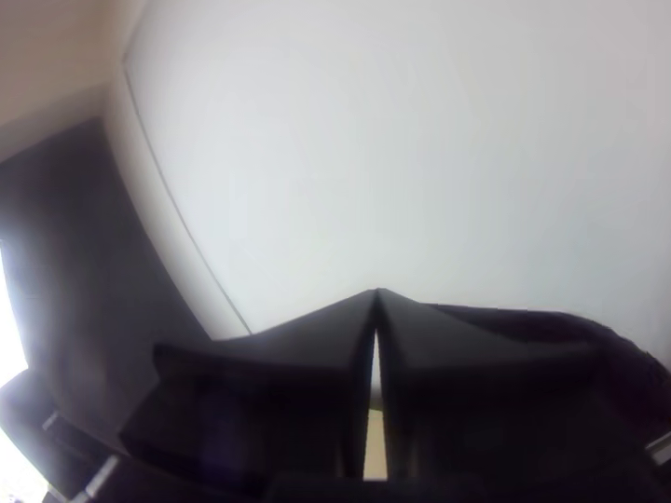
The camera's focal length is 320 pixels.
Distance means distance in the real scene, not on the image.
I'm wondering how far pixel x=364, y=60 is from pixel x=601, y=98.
330 mm
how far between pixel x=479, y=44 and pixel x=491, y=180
185 mm
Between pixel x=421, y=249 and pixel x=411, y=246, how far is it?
19 mm
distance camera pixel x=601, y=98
244 mm
